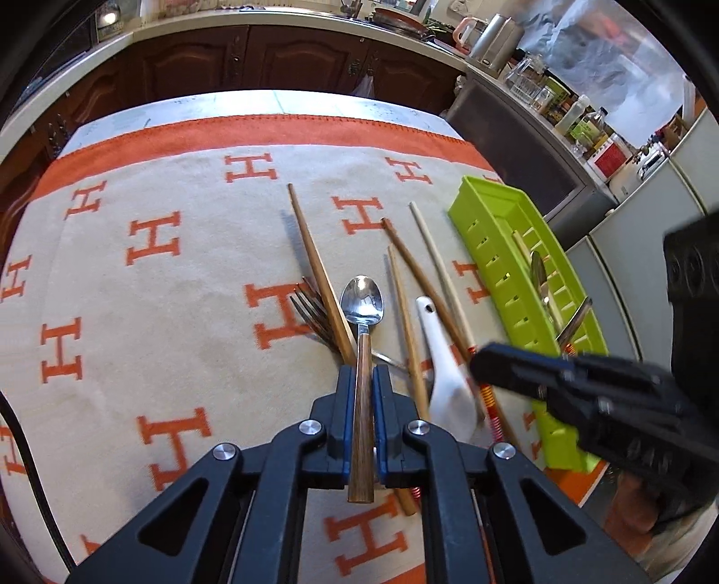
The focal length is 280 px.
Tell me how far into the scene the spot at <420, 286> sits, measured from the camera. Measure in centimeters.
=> 22cm
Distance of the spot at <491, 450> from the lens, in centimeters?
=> 7cm
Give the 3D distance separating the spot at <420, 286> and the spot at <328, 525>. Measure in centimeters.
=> 18cm
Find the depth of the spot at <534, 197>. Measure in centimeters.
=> 61cm
